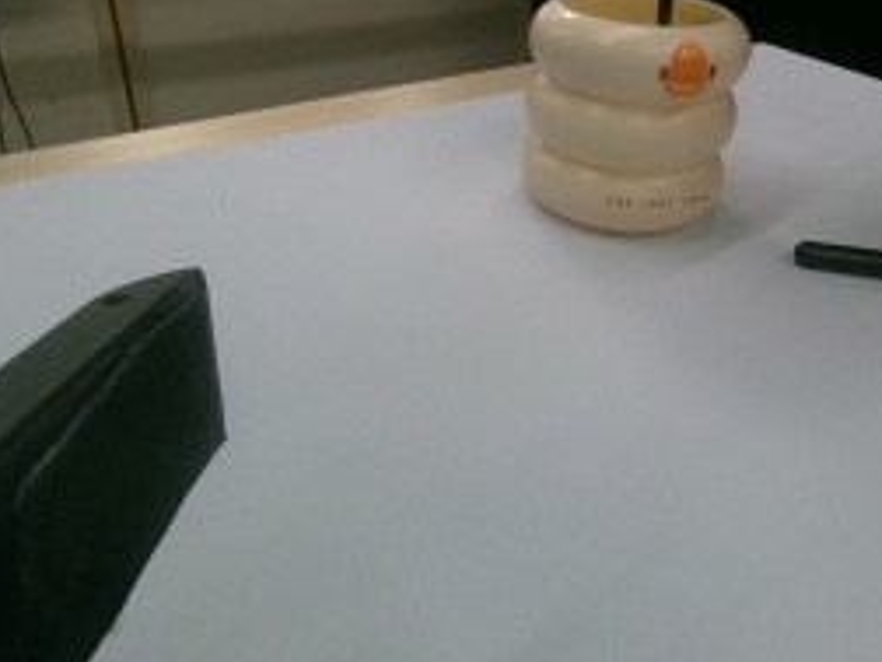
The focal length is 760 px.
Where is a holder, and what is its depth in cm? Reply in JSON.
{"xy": [635, 113], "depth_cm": 33.5}
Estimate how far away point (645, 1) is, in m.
0.388
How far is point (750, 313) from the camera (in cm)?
31.4
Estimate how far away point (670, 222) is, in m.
0.359
